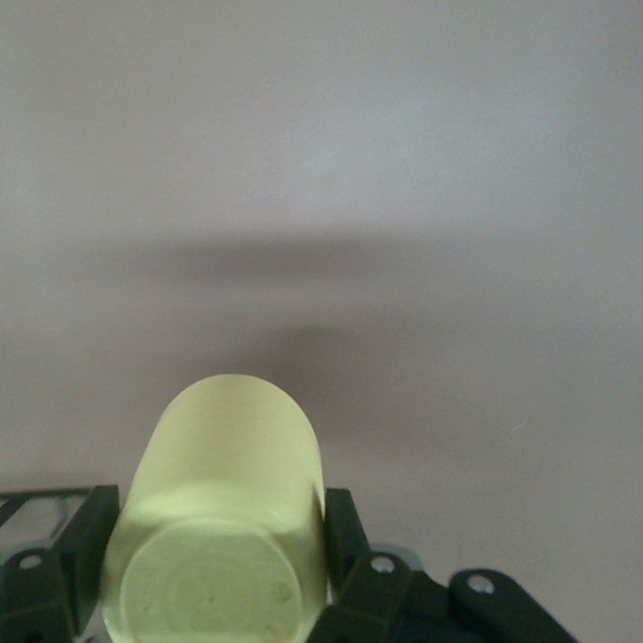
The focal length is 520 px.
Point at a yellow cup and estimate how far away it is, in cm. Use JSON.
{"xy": [216, 556], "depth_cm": 12.1}
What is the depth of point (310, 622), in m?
0.126
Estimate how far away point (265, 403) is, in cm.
18.3
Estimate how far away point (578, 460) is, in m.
0.375
